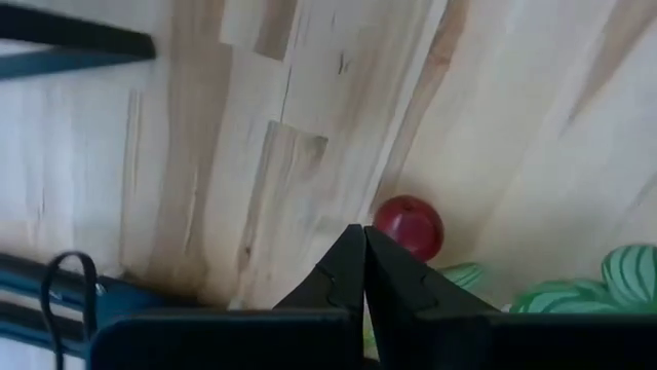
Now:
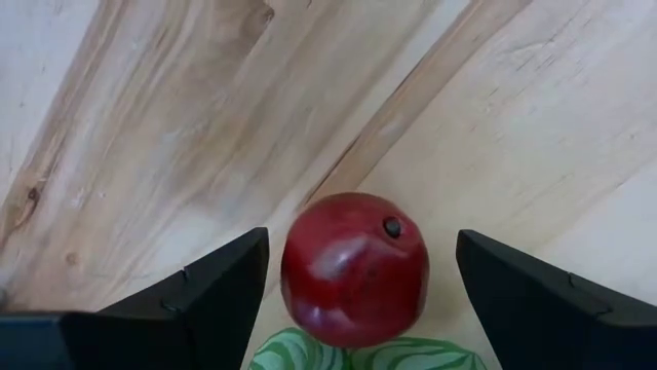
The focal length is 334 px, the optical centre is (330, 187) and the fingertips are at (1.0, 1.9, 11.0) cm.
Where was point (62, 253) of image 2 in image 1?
[264, 275]
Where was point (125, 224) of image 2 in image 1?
[289, 251]
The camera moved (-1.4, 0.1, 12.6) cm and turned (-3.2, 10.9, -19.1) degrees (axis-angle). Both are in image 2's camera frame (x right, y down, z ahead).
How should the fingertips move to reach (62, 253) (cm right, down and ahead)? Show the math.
Match in image 1: (264, 275)
Lens distortion: small
With the camera's turn undone = (264, 275) rotated by (3.2, -10.9, 19.1) degrees = (173, 222)
Shift in x = 173 - 62 = 111 px
Pixels from centre = 173 - 330 = -157 px
Depth = (focal length × move right - pixels from centre × move ahead) / shift = (334 × (-1.4) - (-157) × 12.6) / 111 = (-467.6 - (-1978.2)) / 111 = 1510.6 / 111 = 13.6 cm
Right of the camera ≈ -11.1 cm
Down from the camera ≈ 2.7 cm
From the fingertips = (right, down, depth) - fingertips = (-11.1, 2.7, 13.6) - (1.0, 1.9, 11.0) = (-12.1, 0.8, 2.6) cm
If I closed now, would that point be between the fingertips? no
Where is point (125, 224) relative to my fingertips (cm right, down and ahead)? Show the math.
Match in image 1: (289, 251)
Lens distortion: small
With the camera's turn undone = (289, 251) rotated by (3.2, -10.9, 19.1) degrees = (207, 206)
Shift in x = 207 - 125 = 82 px
Pixels from centre = 207 - 330 = -123 px
Depth = (focal length × move right - pixels from centre × move ahead) / shift = (334 × (-1.4) - (-123) × 12.6) / 82 = (-467.6 - (-1549.8)) / 82 = 1082.2 / 82 = 13.2 cm
Right of the camera = (x - centre x) × depth / focal length = (125 - 330) × 13.2 / 334 = -8.1 cm
Down from the camera = (y - centre y) × depth / focal length = (224 - 187) × 13.2 / 334 = 1.5 cm
From the fingertips = (right, down, depth) - fingertips = (-8.1, 1.5, 13.2) - (1.0, 1.9, 11.0) = (-9.1, -0.4, 2.2) cm
If I closed now, would that point be between the fingertips? no
